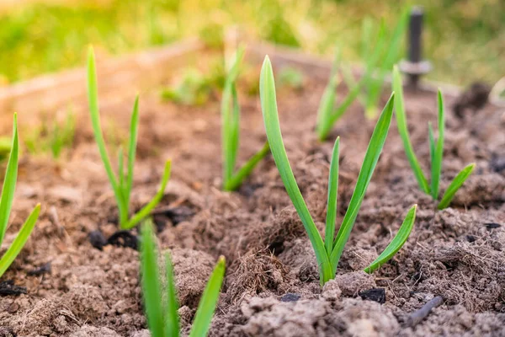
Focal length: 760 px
farthest of the green leaf blade at (286, 166) and the small dark pebble at (124, 239): small dark pebble
sensor-to-young green seedling at (364, 178) distance (inches): 17.5
measured depth of the spot at pixel (103, 195) (inches): 23.4
the spot at pixel (332, 240) camera depth (inches): 17.6
